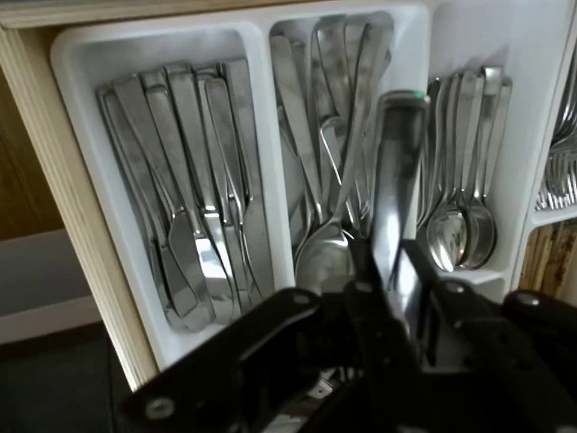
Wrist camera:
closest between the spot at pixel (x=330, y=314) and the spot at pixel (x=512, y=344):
The spot at pixel (x=512, y=344)
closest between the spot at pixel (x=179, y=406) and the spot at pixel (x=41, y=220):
The spot at pixel (x=179, y=406)
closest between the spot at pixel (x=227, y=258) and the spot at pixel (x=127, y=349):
The spot at pixel (x=127, y=349)
